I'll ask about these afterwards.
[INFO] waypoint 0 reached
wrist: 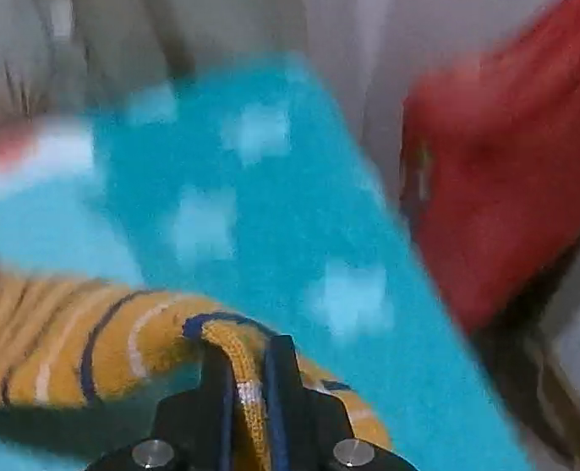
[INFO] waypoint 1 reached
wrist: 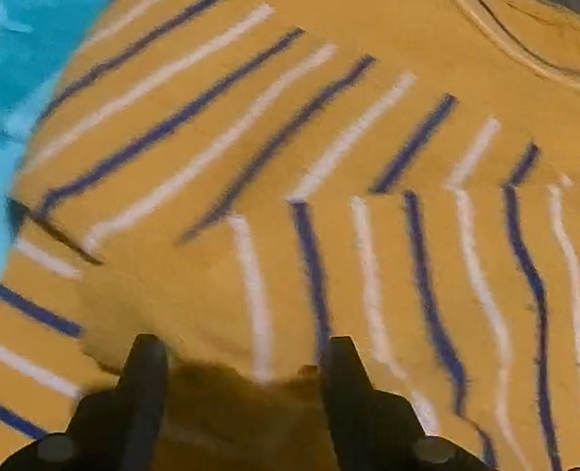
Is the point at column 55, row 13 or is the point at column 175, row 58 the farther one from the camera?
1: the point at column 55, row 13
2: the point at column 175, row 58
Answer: 1
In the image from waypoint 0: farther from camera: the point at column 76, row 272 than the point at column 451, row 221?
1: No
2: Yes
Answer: 1
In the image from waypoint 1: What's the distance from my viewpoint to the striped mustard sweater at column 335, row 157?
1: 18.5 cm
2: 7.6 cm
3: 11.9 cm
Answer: 1
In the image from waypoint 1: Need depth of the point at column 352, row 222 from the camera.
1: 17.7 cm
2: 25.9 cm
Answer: 1
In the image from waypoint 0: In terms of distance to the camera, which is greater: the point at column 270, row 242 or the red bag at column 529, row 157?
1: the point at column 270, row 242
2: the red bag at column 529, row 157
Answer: 2
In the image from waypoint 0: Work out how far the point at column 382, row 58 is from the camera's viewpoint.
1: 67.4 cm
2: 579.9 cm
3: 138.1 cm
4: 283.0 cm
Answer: 1
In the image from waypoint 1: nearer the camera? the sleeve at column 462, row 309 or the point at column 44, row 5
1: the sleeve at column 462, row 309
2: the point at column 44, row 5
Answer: 1
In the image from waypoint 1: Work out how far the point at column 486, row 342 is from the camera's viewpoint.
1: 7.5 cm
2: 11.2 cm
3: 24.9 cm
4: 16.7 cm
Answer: 4
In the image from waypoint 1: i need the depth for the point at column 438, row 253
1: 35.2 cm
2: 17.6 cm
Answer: 2
